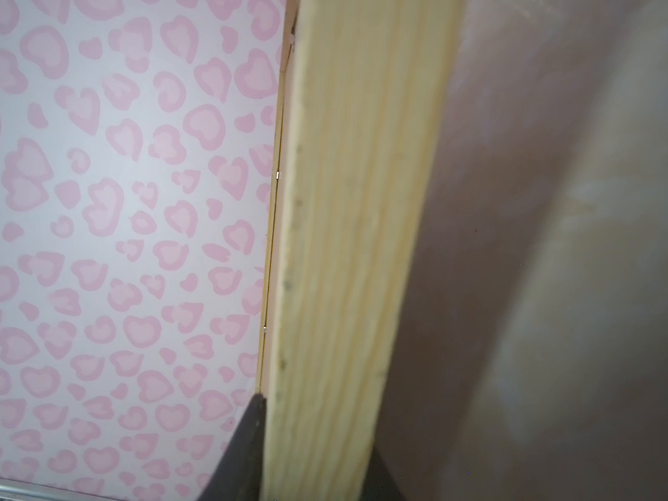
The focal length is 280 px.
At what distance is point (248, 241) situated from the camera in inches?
20.83

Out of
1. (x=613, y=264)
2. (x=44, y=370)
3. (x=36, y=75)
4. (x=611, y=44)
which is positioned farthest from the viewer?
(x=44, y=370)

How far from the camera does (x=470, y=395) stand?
13.7 cm

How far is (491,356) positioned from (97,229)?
60.7 centimetres

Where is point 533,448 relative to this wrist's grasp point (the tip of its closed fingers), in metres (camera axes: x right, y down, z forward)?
(0.083, 0.015, 0.016)

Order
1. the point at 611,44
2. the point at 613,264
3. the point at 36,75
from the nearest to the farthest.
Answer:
the point at 613,264
the point at 611,44
the point at 36,75

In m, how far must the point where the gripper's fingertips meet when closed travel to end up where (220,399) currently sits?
0.601

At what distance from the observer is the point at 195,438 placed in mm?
590

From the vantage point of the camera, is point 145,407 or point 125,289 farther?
point 145,407

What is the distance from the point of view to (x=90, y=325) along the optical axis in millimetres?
493

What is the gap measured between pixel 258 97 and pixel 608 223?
500 mm

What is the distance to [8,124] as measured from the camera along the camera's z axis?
402 millimetres

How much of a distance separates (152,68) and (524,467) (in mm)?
609

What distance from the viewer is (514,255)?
0.468 ft

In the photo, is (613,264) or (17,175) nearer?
(613,264)

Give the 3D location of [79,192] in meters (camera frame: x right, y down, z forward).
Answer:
(-0.454, -0.096, 0.446)

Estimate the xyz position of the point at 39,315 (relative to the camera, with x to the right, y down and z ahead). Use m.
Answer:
(-0.562, 0.117, 0.468)

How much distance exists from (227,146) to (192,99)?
90mm

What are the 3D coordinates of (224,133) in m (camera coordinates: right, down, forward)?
(-0.198, -0.196, 0.480)

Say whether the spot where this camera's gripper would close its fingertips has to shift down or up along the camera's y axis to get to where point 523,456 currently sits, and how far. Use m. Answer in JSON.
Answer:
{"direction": "down", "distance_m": 0.019}

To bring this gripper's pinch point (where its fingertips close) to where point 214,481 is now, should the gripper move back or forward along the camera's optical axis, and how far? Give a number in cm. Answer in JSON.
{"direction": "back", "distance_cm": 3.5}

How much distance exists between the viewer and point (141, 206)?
473 mm

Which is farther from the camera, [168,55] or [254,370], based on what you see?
[254,370]

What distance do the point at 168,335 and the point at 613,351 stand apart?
0.619 m

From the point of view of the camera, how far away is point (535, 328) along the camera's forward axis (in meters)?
0.123

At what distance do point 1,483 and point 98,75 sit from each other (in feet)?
2.581

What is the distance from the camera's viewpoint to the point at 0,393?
0.476 metres
